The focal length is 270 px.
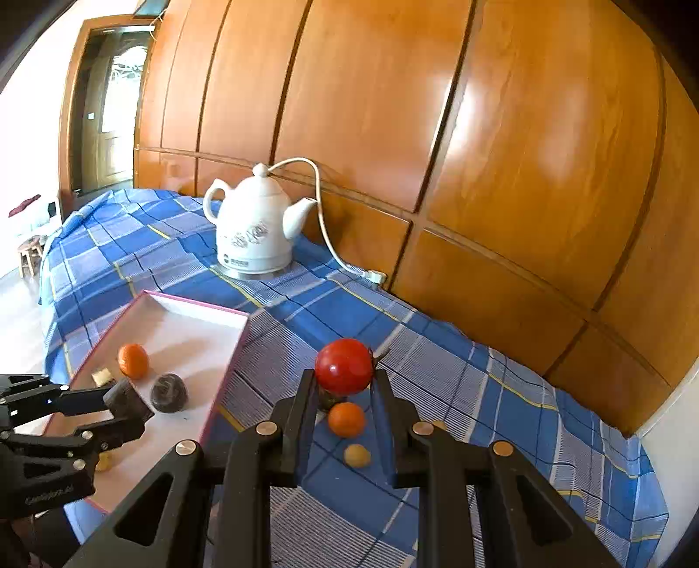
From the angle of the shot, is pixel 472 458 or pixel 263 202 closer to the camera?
pixel 472 458

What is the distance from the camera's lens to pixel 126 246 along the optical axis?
471mm

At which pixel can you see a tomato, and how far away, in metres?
(344, 365), 0.110 metres

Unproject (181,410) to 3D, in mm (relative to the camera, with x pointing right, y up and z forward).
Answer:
(-178, -115, 238)

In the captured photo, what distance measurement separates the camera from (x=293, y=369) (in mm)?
333

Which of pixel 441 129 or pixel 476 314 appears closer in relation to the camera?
pixel 441 129

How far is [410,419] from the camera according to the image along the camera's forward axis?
0.083 m

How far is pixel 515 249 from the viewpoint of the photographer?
38.3 cm

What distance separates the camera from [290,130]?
511mm

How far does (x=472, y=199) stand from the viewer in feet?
1.277

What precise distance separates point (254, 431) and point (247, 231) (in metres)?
0.395

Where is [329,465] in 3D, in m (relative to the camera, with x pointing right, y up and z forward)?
(-0.015, -0.166, 0.243)

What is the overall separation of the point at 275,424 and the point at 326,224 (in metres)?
0.536

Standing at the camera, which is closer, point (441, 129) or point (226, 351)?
point (226, 351)

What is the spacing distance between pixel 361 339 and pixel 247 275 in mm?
233

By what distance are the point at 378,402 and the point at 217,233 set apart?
45.7 centimetres

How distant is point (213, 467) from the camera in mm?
63

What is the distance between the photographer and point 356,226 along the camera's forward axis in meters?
0.534
